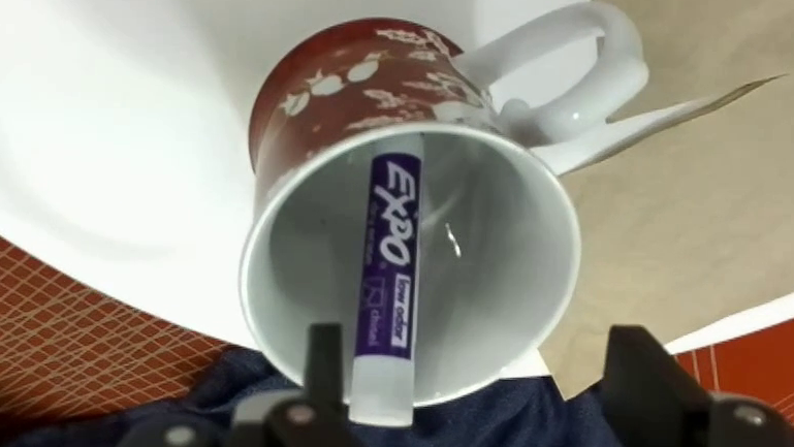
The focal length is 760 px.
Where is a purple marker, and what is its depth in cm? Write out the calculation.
Location: (385, 306)
Endpoints: (361, 279), (416, 280)
Size in the image = sqrt((416 - 361)^2 + (280 - 279)^2) = 55 px
Actual size ≈ 1.6 cm
Depth = focal length * actual size / size in the image = 760 * 1.6 / 55 = 22.1 cm
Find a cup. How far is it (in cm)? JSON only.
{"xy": [376, 82], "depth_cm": 20.6}
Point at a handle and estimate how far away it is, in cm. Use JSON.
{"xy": [550, 123], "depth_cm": 19.2}
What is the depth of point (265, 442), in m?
0.120
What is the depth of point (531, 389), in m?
0.680
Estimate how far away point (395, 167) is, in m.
0.222
